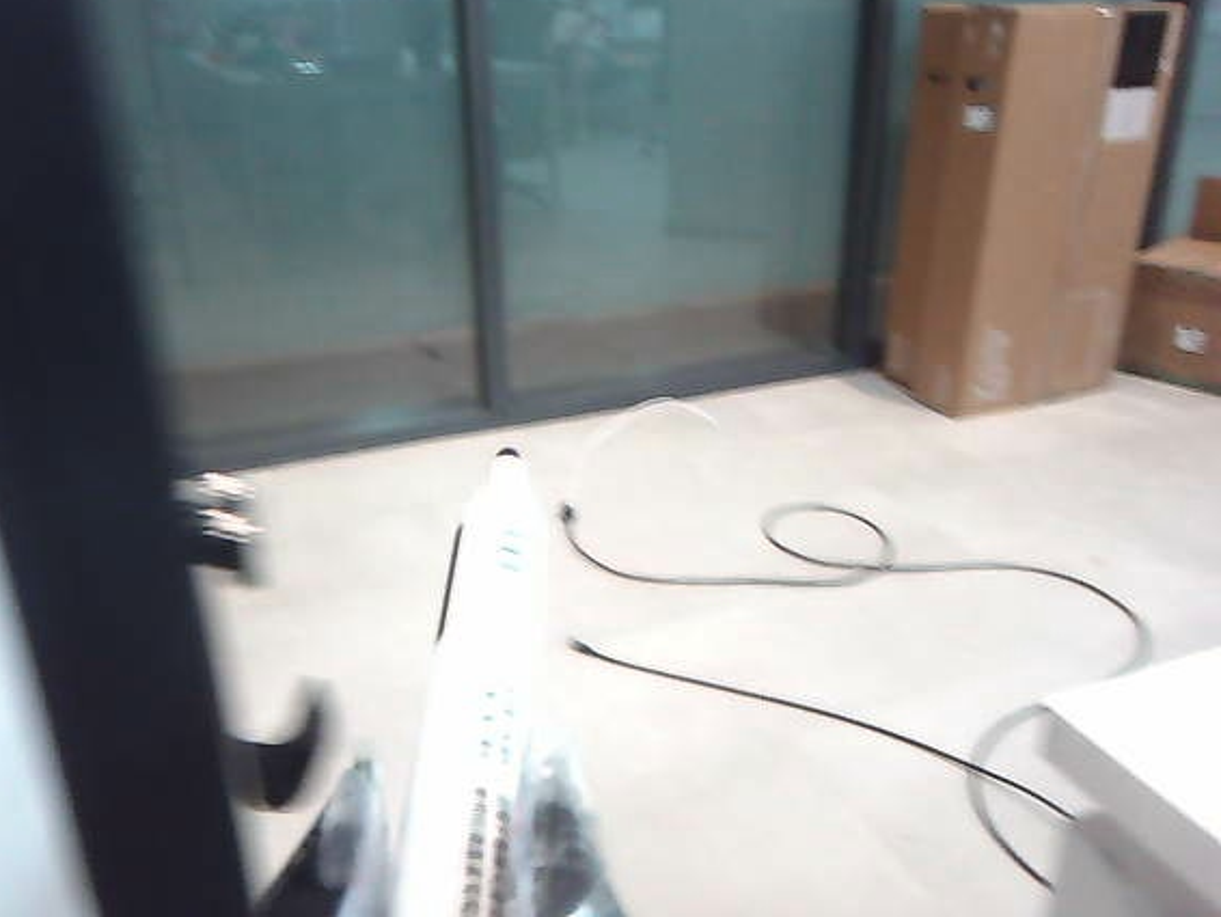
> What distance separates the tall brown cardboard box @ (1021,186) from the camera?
Around 237.0 centimeters.
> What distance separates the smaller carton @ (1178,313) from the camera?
Around 268.4 centimeters.
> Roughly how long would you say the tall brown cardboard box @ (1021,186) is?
Around 99.6 centimeters long.
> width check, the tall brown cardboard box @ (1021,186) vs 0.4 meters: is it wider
yes
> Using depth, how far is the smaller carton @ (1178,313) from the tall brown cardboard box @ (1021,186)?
Roughly 71.8 centimeters in a straight line.
